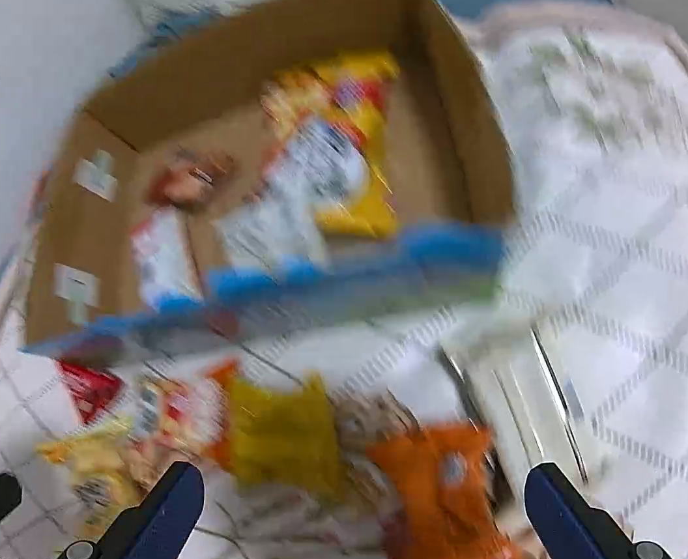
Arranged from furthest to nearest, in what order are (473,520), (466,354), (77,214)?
(77,214) > (466,354) > (473,520)

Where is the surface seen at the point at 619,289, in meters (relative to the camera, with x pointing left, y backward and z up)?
(-0.166, -0.203, 0.001)

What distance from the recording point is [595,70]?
0.861 ft

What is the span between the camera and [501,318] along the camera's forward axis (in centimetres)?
23.2

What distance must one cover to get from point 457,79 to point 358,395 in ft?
0.70

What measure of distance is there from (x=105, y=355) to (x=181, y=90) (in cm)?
24.6

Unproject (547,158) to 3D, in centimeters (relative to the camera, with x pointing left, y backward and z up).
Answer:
(-14.4, -25.7, 9.4)

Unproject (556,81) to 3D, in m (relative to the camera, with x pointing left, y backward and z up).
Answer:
(-0.169, -0.270, 0.173)

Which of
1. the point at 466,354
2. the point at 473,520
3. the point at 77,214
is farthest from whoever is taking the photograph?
the point at 77,214

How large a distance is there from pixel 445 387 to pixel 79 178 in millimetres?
366

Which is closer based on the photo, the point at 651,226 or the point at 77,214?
the point at 651,226

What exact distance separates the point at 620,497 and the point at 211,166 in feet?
1.29

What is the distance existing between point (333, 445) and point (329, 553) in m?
0.07

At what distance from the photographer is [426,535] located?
0.18 m

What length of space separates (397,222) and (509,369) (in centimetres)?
12.4

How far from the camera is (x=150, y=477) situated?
0.24 m

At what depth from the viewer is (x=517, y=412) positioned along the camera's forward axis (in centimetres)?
19.1

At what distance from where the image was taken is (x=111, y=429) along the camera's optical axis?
0.838 feet

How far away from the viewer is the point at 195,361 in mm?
280

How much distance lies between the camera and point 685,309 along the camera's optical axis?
0.582ft

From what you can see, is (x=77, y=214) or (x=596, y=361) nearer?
(x=596, y=361)

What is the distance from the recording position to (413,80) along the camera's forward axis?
314mm

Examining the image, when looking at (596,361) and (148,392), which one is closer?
(596,361)
